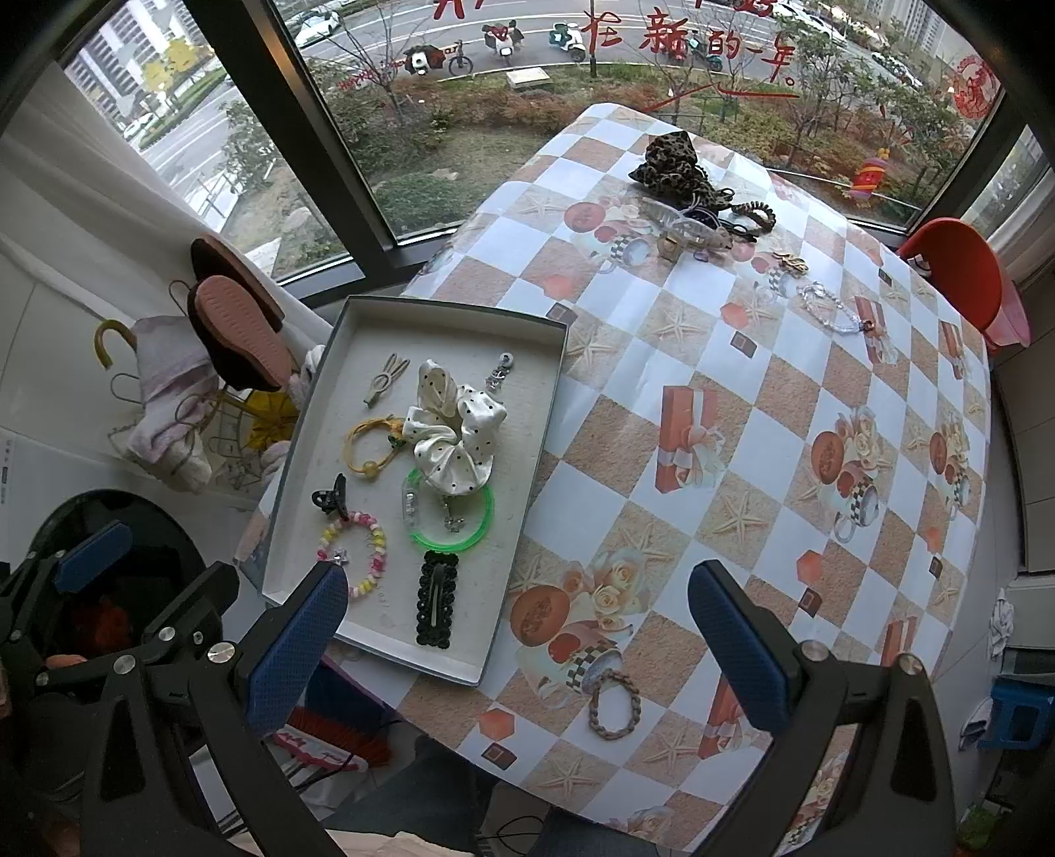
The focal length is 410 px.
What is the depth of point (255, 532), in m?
0.342
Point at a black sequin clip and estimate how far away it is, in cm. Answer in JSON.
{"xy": [441, 566], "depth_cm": 30.6}
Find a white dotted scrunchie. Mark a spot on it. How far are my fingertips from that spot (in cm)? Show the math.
Where the fingertips would meet: at (520, 562), depth ≈ 12.9 cm
White dotted scrunchie: at (452, 468), depth ≈ 30.3 cm
Ahead = object depth - fingertip depth = 30.3 - 12.9 = 17.4 cm
Right of the fingertips ≈ -4.9 cm
Down from the fingertips ≈ -2.3 cm
Straight-line distance = sqrt(ahead^2 + right^2 + down^2) = sqrt(17.4^2 + (-4.9)^2 + (-2.3)^2) = 18.2 cm
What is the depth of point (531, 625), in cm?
30.0
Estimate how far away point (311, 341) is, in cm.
79.5
